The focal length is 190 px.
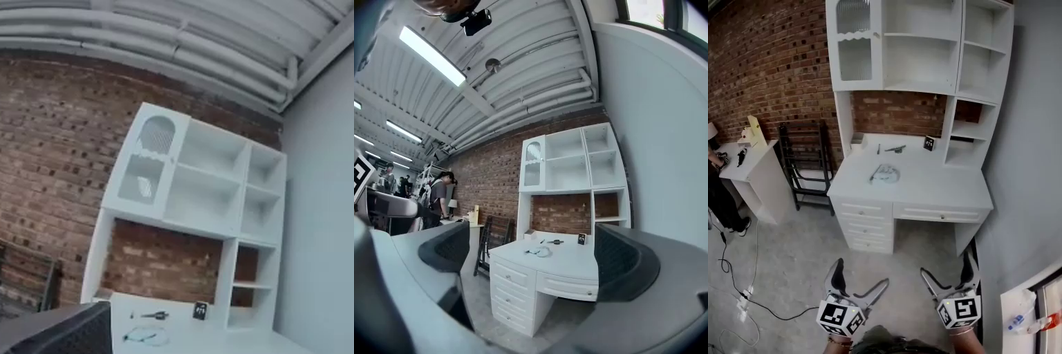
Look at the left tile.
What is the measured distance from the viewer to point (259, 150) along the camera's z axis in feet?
3.980

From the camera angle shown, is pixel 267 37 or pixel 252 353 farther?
pixel 267 37

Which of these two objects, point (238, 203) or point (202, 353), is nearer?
point (202, 353)

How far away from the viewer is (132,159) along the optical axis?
3.424ft

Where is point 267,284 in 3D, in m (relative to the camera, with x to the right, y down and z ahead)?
(0.503, 0.629, 0.910)

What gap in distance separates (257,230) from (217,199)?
1.204ft

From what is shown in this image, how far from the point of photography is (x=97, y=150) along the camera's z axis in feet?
4.523

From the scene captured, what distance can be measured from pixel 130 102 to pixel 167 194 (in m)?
0.947

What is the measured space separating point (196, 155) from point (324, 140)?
0.913 meters

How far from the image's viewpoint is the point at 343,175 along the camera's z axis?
0.822m

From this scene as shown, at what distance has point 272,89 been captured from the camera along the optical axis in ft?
4.829

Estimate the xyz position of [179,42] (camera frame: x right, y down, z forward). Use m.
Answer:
(-0.037, -1.061, 1.422)

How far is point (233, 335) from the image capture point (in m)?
0.700

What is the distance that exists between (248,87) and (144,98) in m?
0.856

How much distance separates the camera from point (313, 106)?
1303 mm

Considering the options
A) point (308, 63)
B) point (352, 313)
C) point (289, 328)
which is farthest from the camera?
point (308, 63)

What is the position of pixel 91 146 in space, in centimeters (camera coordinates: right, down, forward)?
(-60.2, -21.7, 138.5)

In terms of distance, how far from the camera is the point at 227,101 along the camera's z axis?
1723mm

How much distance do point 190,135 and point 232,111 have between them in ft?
2.145

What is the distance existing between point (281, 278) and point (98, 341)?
1375mm

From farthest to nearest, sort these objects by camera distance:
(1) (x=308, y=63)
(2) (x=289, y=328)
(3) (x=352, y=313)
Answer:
(1) (x=308, y=63) → (2) (x=289, y=328) → (3) (x=352, y=313)

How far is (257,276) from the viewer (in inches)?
41.70

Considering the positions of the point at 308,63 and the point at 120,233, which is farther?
the point at 308,63
